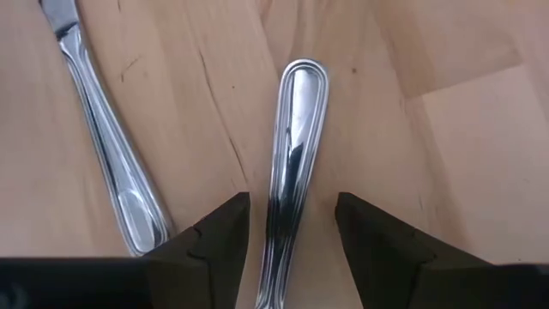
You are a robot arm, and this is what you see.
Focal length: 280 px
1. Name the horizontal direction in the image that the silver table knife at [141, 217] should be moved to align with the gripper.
right
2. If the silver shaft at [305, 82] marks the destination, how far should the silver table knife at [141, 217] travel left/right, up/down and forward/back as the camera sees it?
2.6 inches to the right / 2.2 inches up / 0.1 inches back
